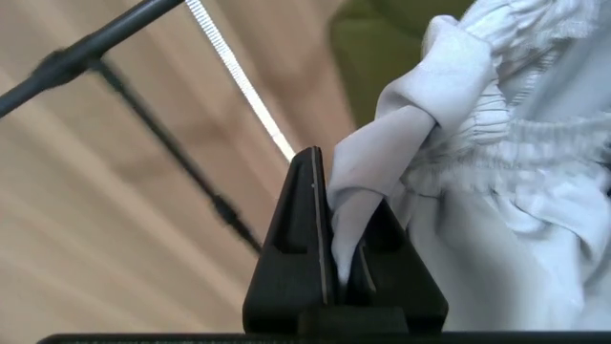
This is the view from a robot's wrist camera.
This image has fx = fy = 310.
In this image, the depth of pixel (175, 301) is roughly 107.6 centimetres.
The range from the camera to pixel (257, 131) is 75.9 centimetres.
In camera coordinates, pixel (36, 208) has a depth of 77.7 centimetres.
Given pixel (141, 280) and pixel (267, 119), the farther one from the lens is pixel (141, 280).
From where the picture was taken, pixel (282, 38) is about 65.5 centimetres away.
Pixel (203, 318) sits 115.4 centimetres from the camera.
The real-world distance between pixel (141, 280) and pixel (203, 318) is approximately 29.7 centimetres.
